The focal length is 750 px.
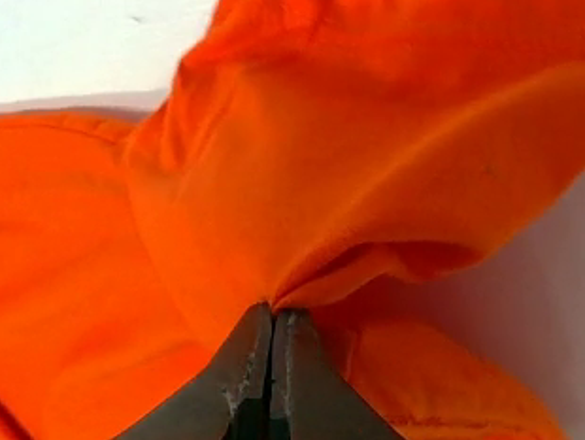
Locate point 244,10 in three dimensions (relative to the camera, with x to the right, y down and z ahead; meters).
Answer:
(-0.016, -0.069, 0.246)

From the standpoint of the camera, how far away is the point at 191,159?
27.1 cm

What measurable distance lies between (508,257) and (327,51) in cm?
8.7

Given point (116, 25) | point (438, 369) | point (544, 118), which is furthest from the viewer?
point (116, 25)

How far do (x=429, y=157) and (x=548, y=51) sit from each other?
43 mm

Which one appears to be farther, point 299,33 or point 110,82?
point 110,82

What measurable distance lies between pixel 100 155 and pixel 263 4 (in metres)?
0.115

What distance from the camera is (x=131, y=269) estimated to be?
0.335 m

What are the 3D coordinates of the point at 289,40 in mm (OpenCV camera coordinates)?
(-1, -58, 242)

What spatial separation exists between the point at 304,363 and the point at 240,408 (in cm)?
1.9

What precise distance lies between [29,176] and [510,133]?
238mm

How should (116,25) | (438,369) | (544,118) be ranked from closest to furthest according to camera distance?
(544,118) → (438,369) → (116,25)

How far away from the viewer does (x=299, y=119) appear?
23.3 centimetres

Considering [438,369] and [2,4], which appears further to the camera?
[2,4]

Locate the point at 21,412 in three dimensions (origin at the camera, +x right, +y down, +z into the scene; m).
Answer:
(-0.155, 0.110, 0.428)

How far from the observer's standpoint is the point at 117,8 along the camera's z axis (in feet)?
0.970

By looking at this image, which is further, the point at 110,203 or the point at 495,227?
the point at 110,203

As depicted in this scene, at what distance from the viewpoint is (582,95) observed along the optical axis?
194 millimetres

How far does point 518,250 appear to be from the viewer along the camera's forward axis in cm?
23.4

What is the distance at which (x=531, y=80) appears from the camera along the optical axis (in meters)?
0.200

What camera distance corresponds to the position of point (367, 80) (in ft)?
0.748

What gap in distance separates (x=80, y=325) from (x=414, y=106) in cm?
21.9

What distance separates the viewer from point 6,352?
414 mm
